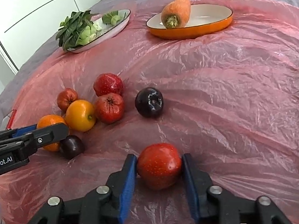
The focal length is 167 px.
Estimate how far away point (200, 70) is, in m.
0.164
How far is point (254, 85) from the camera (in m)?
0.137
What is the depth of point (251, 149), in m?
0.104
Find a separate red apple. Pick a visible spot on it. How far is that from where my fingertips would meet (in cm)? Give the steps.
Where the fingertips would meet: pixel (160, 161), depth ≈ 12.9 cm
Separate red apple: pixel (160, 166), depth ≈ 10.0 cm
Forward = object depth - fingertip depth = 10.0 - 12.9 = -2.9 cm
Right of the fingertips ≈ 0.0 cm
Down from the fingertips ≈ -0.5 cm
Total distance = √(forward² + right² + down²) = √((-2.9)² + 0.0² + (-0.5)²) = 2.9 cm
